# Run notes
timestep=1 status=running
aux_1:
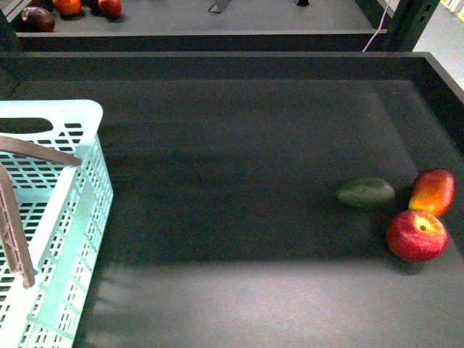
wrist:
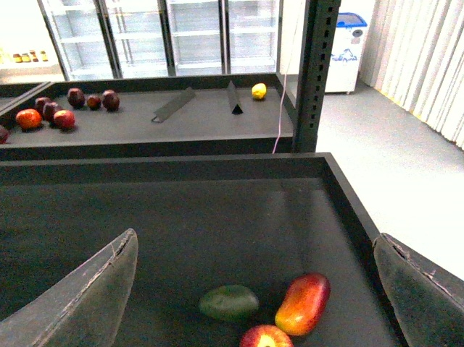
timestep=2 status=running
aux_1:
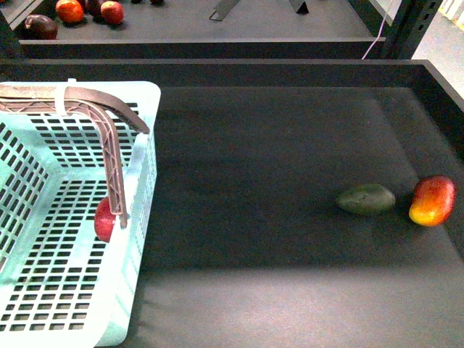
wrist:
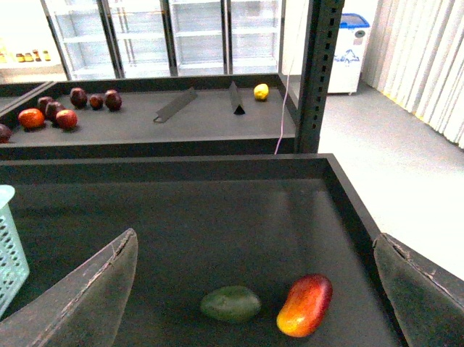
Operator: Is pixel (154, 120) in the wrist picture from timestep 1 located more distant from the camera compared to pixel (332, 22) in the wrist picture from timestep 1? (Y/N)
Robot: Y
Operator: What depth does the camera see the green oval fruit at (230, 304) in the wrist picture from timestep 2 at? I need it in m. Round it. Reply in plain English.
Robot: 0.46m or so.
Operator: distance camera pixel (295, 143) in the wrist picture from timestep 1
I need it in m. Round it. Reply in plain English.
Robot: Pixel (295, 143) in the wrist picture from timestep 1 sits about 0.84m away.
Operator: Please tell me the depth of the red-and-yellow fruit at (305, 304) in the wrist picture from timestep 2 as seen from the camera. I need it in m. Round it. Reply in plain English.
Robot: I'd estimate 0.45m.
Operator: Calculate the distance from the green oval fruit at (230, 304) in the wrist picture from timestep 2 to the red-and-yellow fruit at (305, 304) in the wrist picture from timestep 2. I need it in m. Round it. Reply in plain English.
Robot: Looks like 0.12m.
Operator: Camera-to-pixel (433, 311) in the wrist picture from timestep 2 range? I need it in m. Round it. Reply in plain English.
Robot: 0.07m from the camera.
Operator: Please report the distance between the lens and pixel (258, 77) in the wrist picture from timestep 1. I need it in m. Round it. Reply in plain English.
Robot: Approximately 1.50m.
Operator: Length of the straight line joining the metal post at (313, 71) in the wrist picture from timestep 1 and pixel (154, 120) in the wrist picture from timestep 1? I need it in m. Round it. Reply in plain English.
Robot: Roughly 0.70m in a straight line.
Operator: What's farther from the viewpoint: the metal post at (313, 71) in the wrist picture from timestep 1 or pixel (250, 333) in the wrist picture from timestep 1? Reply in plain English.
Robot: It would be the metal post at (313, 71) in the wrist picture from timestep 1.
